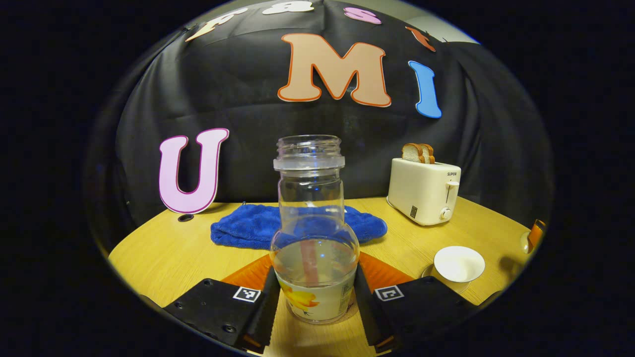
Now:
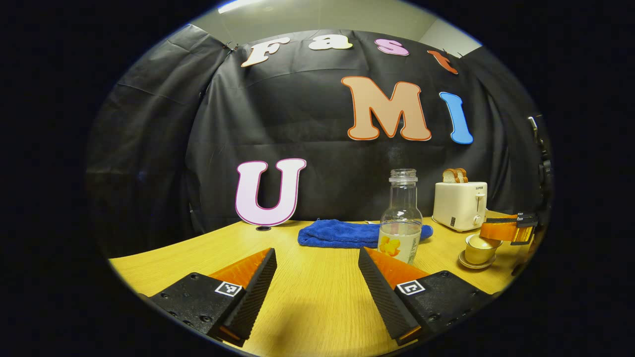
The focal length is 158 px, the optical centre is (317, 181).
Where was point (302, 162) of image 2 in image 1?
[225, 133]
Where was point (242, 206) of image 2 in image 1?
[165, 191]
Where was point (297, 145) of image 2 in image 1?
[219, 113]
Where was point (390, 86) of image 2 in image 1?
[347, 46]
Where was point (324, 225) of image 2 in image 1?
[243, 215]
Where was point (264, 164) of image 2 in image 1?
[184, 139]
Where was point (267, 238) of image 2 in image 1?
[183, 234]
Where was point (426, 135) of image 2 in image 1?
[385, 101]
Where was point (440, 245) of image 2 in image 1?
[397, 242]
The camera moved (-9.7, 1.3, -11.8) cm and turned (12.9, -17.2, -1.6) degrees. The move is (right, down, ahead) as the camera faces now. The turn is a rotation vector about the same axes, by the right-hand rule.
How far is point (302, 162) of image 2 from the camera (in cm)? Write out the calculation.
Same point in image 1: (225, 133)
Lens distortion: too large to triangulate
Depth by eye ≈ 67.4 cm
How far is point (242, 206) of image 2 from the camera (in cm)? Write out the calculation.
Same point in image 1: (165, 191)
Lens distortion: too large to triangulate
Depth by eye ≈ 61.2 cm
